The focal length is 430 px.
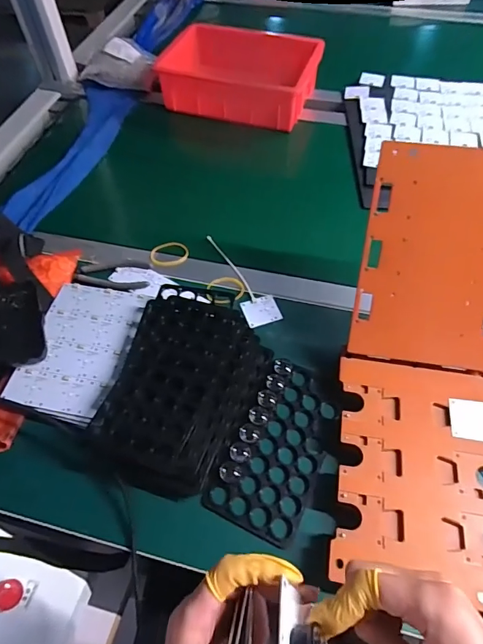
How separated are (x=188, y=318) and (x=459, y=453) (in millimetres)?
330

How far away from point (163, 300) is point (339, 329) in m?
0.231

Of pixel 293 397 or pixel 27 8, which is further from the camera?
pixel 27 8

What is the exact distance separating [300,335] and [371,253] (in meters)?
0.149

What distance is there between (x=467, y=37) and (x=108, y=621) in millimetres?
1476

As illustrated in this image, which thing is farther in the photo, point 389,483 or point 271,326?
point 271,326

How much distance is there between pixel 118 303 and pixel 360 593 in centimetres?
43.3

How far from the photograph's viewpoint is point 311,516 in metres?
0.442

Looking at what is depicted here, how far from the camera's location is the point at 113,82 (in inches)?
34.53

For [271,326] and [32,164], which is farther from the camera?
[32,164]

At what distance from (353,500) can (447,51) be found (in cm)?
123.7

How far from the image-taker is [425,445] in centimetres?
45.2

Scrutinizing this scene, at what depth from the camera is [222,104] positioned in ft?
2.641

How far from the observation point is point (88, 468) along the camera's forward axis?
0.458 m

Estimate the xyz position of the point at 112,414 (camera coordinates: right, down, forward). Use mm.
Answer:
(-135, 97, 446)

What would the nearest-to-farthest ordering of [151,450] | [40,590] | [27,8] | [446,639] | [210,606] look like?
[446,639] < [210,606] < [151,450] < [40,590] < [27,8]

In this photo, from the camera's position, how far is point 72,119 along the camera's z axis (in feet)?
2.929

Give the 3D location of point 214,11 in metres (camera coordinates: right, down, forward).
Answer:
(-0.075, -0.848, 1.166)

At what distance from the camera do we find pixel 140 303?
22.18 inches

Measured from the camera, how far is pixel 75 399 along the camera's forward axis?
0.489 meters

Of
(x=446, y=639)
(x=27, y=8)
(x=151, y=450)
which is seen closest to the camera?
(x=446, y=639)

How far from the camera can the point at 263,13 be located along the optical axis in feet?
3.940

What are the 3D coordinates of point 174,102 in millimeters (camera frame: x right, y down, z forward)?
(-129, -426, 829)
